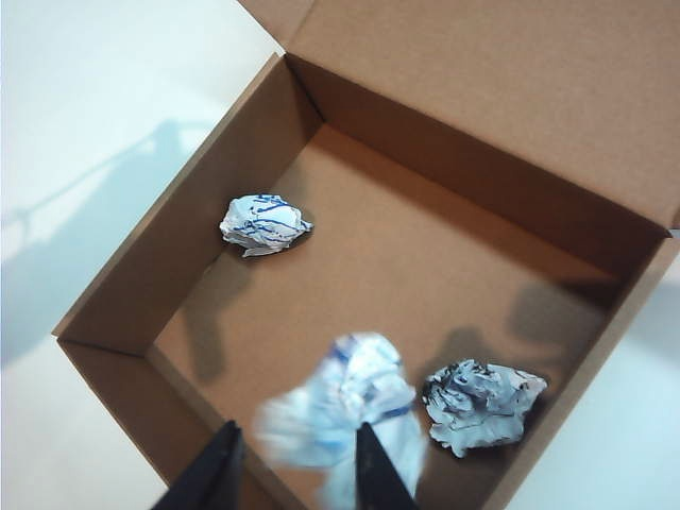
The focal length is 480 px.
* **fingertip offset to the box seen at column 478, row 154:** Right 6.3 centimeters, up 0.9 centimeters, forward 14.0 centimeters.
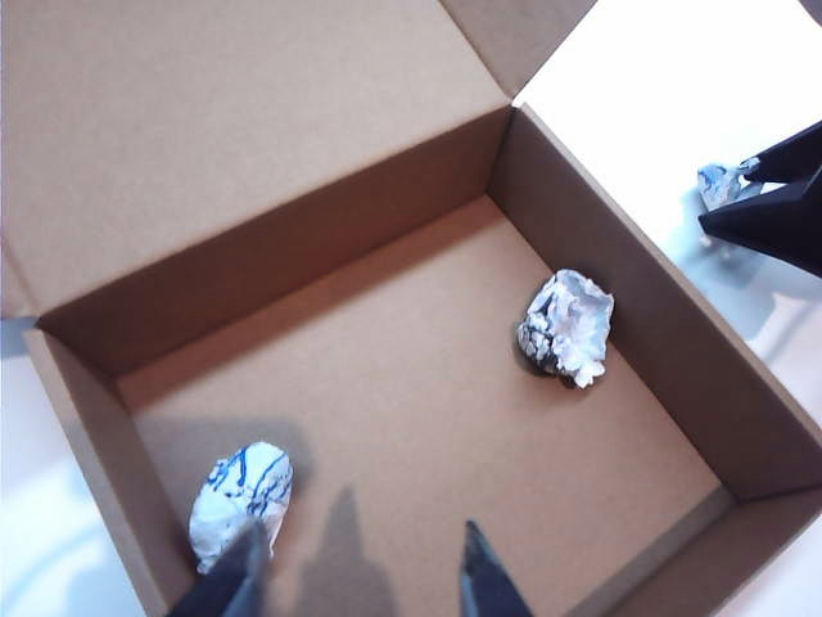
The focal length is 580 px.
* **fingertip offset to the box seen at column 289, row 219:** Left 4.3 centimeters, up 0.2 centimeters, forward 14.6 centimeters.
